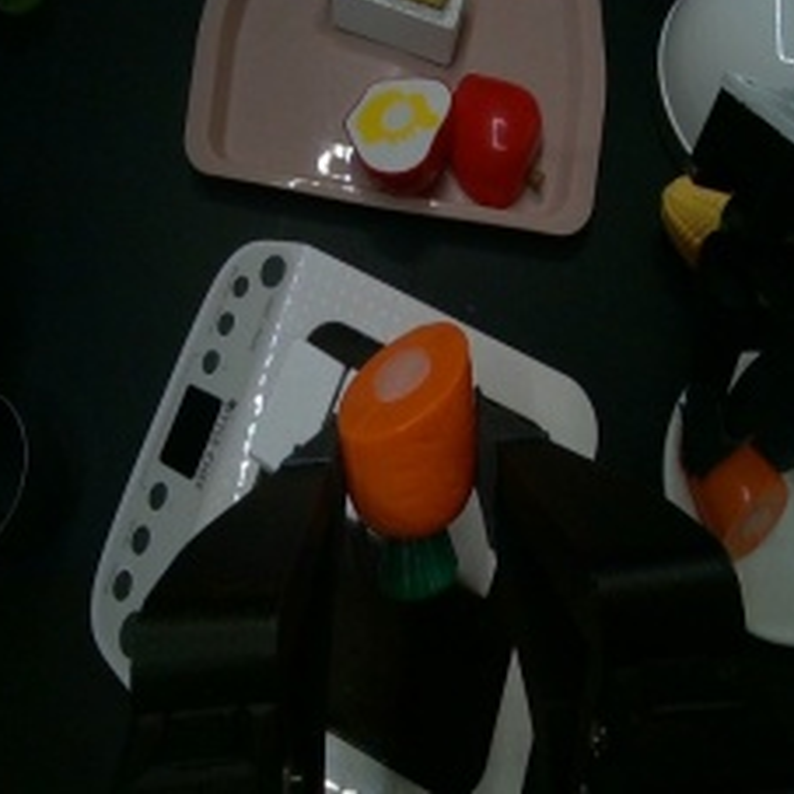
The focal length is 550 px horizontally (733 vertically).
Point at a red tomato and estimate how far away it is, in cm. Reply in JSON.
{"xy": [498, 138], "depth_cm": 27.0}
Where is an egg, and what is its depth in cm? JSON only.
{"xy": [397, 127], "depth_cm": 26.3}
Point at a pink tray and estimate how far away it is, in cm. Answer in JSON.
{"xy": [264, 57], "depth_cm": 31.9}
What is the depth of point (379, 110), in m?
0.27
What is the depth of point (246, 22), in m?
0.33
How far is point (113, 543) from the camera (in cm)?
21.5
